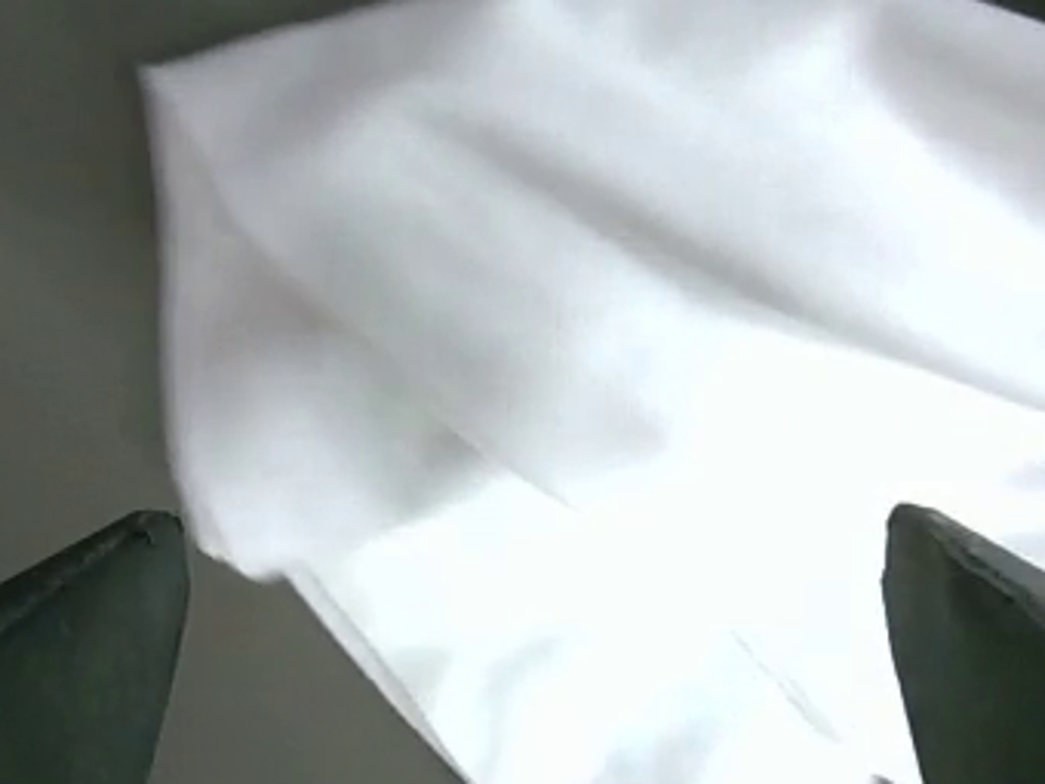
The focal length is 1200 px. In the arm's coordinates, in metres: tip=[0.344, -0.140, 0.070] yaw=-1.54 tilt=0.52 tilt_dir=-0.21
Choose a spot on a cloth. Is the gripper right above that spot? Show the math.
Cloth: at (600, 278)
Spot straight below the gripper: (494, 397)
Offset right in the image ≈ 0.017 m
Offset up in the image ≈ 0.019 m
Image right, in the arm's axes = (cos(yaw), sin(yaw)) = (cos(-1.54), sin(-1.54)) = (0.031, -1.000)
Image up, in the arm's axes = (-sin(yaw), cos(yaw)) = (1.000, 0.031)
Move = offset right · image right + offset up · image up = 0.017 · (0.031, -1.000) + 0.019 · (1.000, 0.031) = (0.020, -0.016) m
Goal = tip + move = (0.344, -0.140) + (0.020, -0.016) = (0.364, -0.156) m
Distance to move = √(0.020² + (-0.016)²) = 0.026 m
Lined up (within 0.02 m)? 0.026 ≥ 0.02, so no
